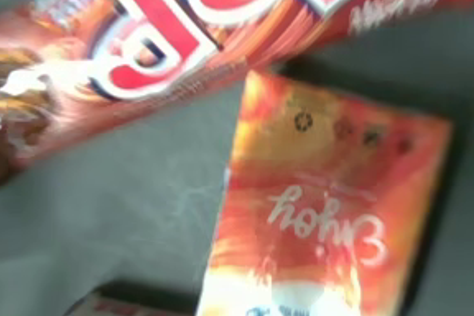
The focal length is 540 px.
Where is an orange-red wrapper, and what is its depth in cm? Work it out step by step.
Pixel: (334, 155)
Endpoints: (222, 205), (413, 256)
Apparent span = sqrt((413 - 222)^2 + (256 - 205)^2) = 198 px
True span: about 5.0 cm
Distance from the camera = focal length * true span / apparent span = 540 * 5.0 / 198 = 13.6 cm
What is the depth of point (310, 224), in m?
0.134
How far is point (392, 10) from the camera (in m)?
0.135
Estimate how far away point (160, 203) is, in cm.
16.6
